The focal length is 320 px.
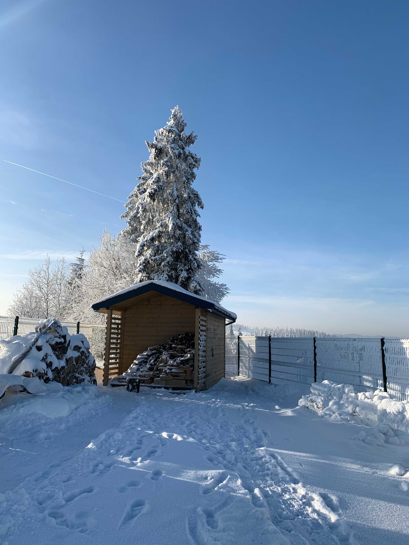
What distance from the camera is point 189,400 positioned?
28.1ft

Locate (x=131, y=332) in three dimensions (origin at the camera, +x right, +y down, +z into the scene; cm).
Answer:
(-279, 228, 1236)

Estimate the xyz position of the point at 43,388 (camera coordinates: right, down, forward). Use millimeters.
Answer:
(-3396, 2445, 6816)

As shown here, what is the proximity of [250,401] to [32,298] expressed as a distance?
27.0 m

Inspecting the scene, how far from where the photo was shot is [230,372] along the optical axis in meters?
17.8

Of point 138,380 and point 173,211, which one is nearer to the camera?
point 138,380

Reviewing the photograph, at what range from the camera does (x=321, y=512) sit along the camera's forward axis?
3.04 m

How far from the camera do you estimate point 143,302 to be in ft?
40.6

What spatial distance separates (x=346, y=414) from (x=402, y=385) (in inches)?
50.2

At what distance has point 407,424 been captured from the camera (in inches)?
212

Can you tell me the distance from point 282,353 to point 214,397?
3.72 m

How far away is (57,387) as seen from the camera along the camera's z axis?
7.23 m

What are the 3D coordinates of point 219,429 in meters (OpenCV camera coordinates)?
(0.27, 2.77, 5.70)

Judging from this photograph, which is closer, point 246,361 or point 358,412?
point 358,412

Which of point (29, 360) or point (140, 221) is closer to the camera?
point (29, 360)

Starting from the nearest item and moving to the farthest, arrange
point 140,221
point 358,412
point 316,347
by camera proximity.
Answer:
1. point 358,412
2. point 316,347
3. point 140,221

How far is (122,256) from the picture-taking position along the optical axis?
22.0 metres

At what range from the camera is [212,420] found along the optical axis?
6309mm

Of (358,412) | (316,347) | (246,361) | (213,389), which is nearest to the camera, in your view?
(358,412)

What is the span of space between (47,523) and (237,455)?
2548 mm

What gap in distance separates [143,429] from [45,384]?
295 centimetres

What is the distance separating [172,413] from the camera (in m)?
6.83

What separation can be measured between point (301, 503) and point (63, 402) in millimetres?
4878
